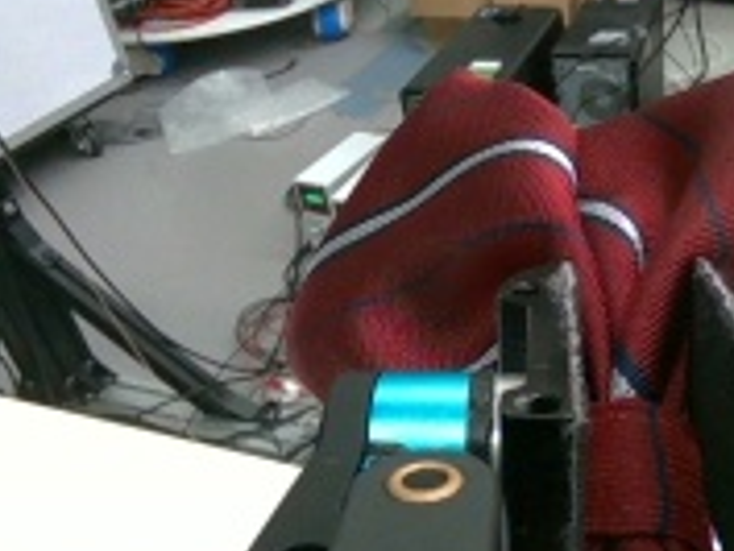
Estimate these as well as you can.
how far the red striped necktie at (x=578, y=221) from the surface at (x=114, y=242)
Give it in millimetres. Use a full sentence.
The distance of the red striped necktie at (x=578, y=221) from the surface at (x=114, y=242) is about 1933 millimetres.
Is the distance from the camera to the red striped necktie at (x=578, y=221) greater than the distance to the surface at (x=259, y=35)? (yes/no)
no
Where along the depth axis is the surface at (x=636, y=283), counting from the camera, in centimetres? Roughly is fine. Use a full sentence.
The camera sees the surface at (x=636, y=283) at a depth of 11 centimetres.
